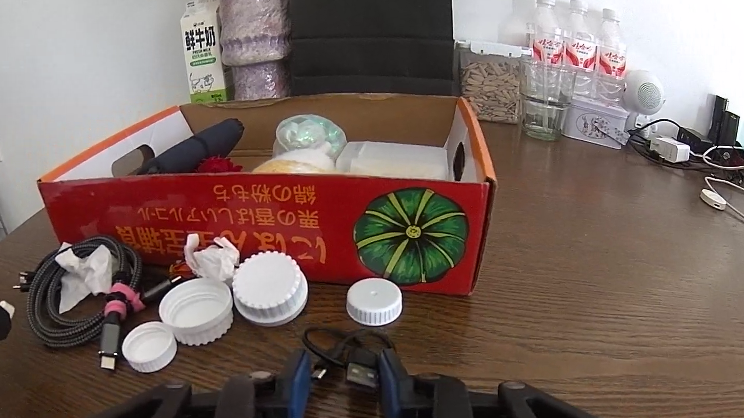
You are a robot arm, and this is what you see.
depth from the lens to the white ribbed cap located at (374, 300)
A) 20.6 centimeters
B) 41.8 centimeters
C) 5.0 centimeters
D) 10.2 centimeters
A
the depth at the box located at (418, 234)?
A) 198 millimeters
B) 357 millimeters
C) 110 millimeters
A
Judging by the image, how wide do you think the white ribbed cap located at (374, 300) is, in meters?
0.029 meters.
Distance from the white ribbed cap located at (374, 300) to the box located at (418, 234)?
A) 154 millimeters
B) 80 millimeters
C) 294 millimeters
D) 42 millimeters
D
